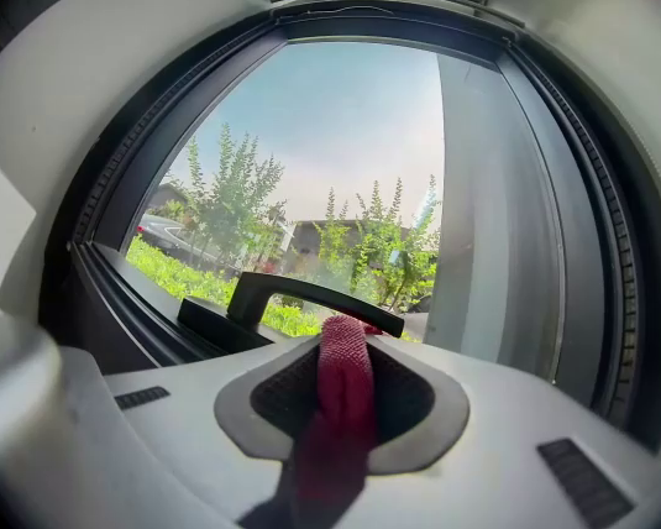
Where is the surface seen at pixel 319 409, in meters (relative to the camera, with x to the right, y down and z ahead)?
(-0.007, 0.074, 0.084)

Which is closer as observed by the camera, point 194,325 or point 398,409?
point 398,409

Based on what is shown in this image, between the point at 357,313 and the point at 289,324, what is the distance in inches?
23.02

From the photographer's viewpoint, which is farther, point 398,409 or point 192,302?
point 192,302

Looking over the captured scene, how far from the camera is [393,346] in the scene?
89 millimetres

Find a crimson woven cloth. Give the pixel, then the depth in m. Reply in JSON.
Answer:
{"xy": [345, 388], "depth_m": 0.079}

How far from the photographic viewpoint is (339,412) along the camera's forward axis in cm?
7.7

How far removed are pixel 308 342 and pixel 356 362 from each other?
28 millimetres

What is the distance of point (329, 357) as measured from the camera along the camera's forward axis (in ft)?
0.278

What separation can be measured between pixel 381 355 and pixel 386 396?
0.067 feet

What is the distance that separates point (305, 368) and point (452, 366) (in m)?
0.065

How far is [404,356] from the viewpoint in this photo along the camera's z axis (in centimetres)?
7.8

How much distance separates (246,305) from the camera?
132 mm

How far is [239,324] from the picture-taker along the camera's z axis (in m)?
0.128

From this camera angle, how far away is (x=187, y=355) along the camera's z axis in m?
0.106

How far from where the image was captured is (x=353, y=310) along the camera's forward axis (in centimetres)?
12.1

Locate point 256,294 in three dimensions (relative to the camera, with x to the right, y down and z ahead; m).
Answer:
(-0.054, 0.022, 0.133)

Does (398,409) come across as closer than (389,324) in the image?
Yes
